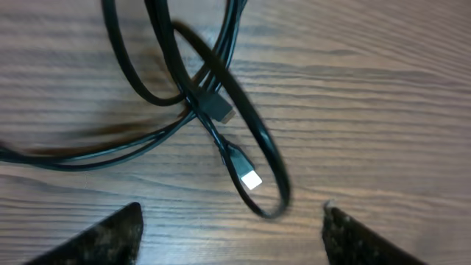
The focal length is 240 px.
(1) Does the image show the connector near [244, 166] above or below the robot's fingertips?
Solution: Above.
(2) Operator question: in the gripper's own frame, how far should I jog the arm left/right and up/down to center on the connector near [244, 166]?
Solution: 0.7 centimeters right / 3.3 centimeters down.
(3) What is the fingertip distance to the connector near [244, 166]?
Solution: 9.1 centimeters.
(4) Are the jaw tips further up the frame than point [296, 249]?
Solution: Yes.
